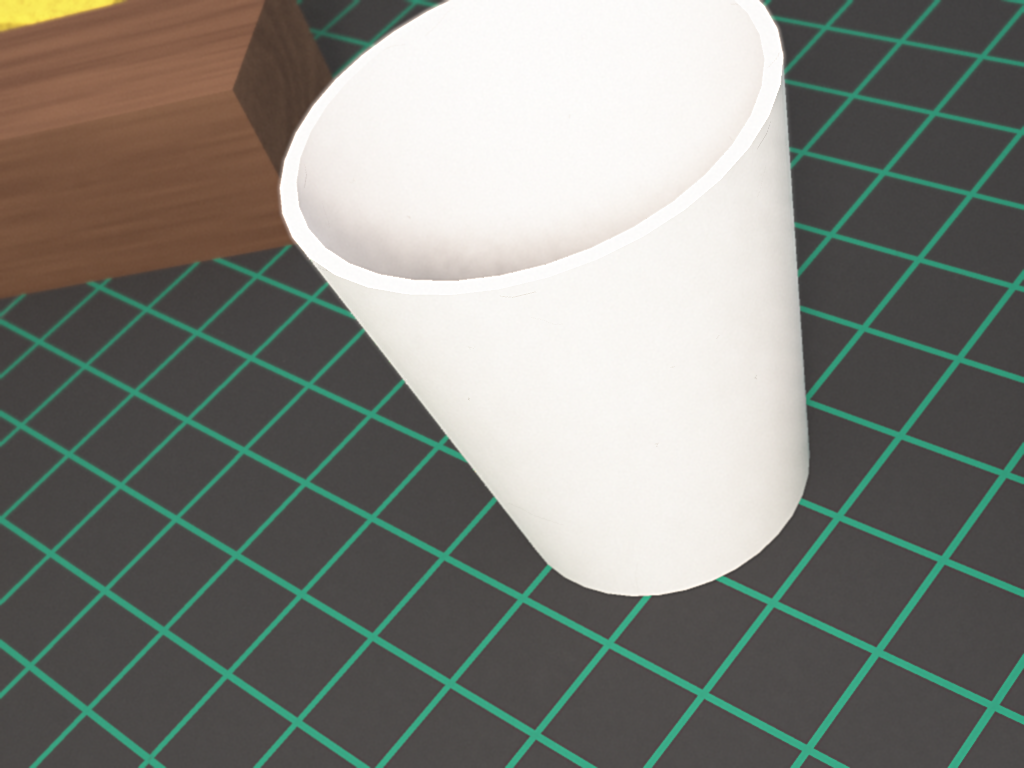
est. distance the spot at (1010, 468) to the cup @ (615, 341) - 10.0 centimeters
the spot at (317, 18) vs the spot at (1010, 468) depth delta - 20.7 centimeters
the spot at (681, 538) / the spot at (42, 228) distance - 22.5 centimeters
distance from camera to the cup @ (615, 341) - 24.8 centimeters
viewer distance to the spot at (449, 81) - 30.3 centimeters
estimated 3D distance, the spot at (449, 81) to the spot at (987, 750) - 15.5 centimeters
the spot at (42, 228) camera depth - 43.4 centimeters
